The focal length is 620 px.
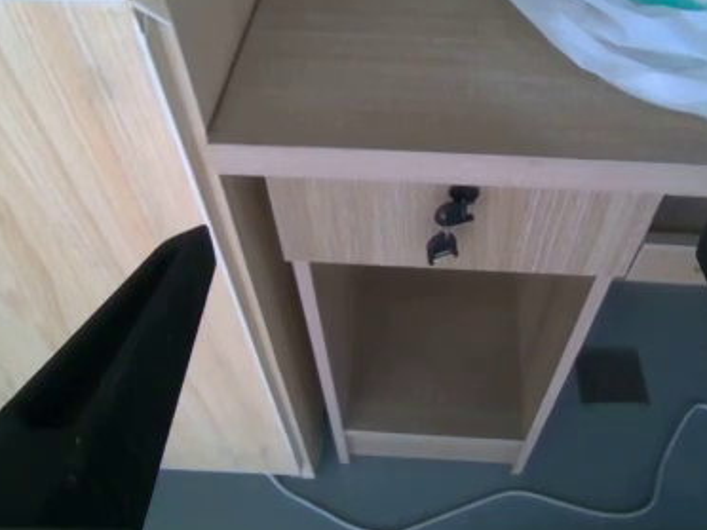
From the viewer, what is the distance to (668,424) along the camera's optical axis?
40.99 inches

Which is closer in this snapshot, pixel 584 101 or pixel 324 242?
pixel 584 101

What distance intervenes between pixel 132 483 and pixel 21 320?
0.62 meters

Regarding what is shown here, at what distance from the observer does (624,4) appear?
0.40m

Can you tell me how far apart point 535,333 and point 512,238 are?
0.41 metres

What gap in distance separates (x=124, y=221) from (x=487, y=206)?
0.906 feet

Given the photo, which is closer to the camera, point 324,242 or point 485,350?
point 324,242

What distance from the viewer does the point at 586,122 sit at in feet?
1.40

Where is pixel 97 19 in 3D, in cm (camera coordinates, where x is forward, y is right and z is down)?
(35.2, -14.1, -13.5)

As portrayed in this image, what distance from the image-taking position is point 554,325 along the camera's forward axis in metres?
0.73

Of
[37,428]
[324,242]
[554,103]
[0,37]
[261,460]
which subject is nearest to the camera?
[37,428]

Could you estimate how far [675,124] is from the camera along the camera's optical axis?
0.42 m

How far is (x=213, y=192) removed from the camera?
464 mm

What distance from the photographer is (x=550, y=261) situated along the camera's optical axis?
513 mm

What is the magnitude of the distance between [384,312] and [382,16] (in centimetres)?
61.1

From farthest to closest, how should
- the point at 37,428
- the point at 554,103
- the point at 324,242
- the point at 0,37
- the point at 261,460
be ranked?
the point at 261,460 → the point at 324,242 → the point at 554,103 → the point at 0,37 → the point at 37,428

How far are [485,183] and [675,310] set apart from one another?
3.048ft

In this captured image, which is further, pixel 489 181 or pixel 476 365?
pixel 476 365

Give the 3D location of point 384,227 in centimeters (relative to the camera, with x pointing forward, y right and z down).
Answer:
(49.1, 2.5, -3.0)

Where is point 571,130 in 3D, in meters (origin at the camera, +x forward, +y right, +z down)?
(0.422, 0.151, -0.093)

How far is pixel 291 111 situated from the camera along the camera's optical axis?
1.453 feet

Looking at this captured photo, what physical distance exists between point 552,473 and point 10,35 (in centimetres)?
95.5

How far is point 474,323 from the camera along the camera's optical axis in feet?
3.39
